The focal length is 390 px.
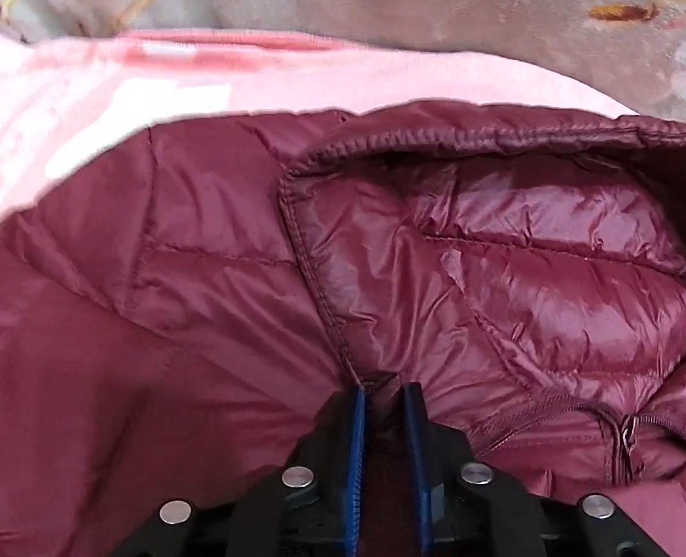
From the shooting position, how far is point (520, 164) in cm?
15.4

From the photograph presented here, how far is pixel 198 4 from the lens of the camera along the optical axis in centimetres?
21.8

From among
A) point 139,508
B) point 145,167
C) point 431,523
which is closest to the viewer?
point 431,523

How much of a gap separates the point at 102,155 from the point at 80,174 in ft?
0.044

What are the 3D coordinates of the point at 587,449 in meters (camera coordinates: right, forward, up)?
(0.084, 0.110, -0.059)

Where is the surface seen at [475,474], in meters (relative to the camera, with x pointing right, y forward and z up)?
(0.026, 0.070, -0.040)

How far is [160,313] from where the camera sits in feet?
0.385

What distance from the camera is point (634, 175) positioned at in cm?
15.0

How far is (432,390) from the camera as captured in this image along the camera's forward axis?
0.373ft

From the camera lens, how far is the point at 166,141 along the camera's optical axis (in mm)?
148

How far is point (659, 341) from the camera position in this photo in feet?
0.414

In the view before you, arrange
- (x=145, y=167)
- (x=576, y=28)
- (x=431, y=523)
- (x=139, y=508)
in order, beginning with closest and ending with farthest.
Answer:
(x=431, y=523) → (x=139, y=508) → (x=145, y=167) → (x=576, y=28)

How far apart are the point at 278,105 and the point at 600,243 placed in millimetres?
179

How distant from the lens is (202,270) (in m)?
0.125

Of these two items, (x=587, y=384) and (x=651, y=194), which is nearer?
(x=587, y=384)

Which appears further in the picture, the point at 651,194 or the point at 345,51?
the point at 345,51

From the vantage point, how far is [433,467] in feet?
0.249

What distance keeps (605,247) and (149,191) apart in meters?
0.189

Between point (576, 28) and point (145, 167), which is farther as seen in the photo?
point (576, 28)

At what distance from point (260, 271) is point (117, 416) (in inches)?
2.53

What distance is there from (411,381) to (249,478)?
0.179 feet

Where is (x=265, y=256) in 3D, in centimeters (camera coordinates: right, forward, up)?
(-2.6, 12.9, 0.7)

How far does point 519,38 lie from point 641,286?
19.1 cm
